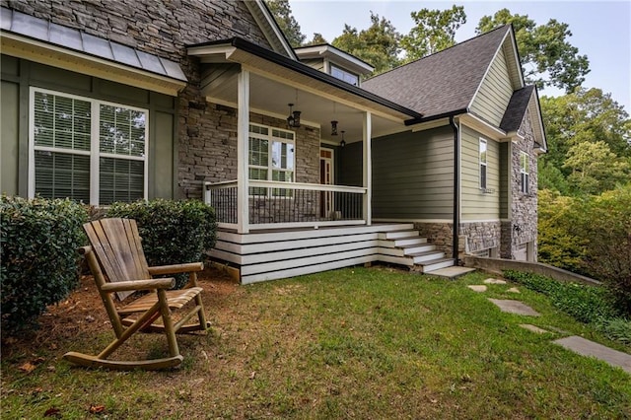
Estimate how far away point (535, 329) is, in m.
3.623
